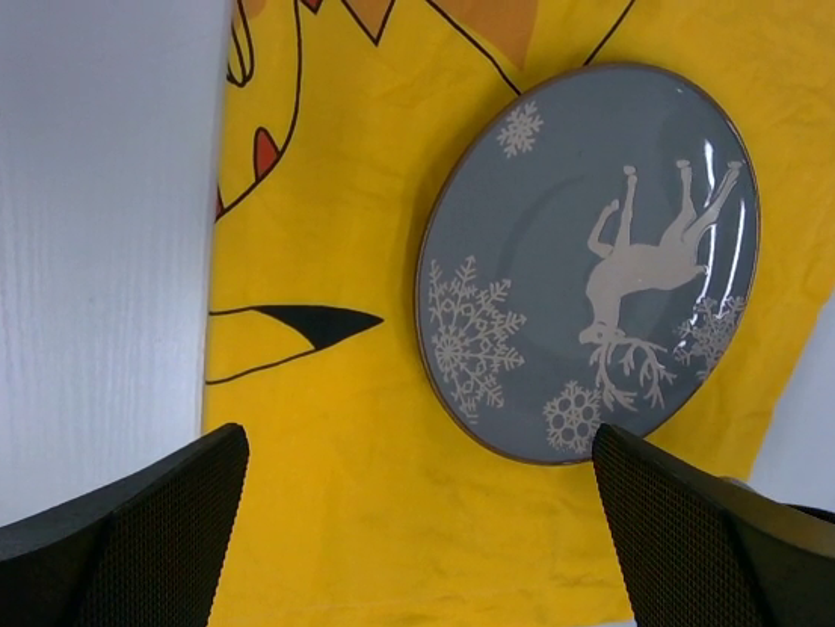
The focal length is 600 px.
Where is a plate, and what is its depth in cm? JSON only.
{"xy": [586, 271], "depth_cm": 32.2}
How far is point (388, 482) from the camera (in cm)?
32.8
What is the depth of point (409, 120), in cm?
26.5
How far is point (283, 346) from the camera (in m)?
0.28
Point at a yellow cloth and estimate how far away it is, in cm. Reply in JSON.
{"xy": [388, 537], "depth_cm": 34.1}
